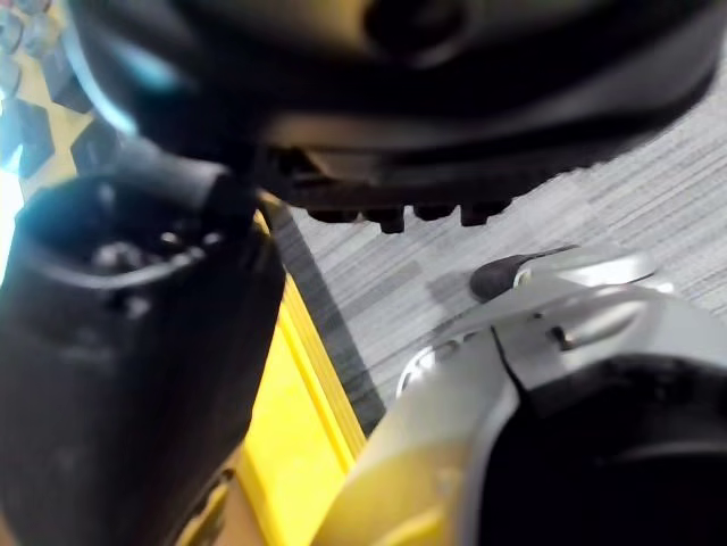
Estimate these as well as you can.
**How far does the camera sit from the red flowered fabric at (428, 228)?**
not in this picture

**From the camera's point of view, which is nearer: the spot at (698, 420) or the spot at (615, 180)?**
the spot at (698, 420)

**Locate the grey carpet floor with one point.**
(636, 171)

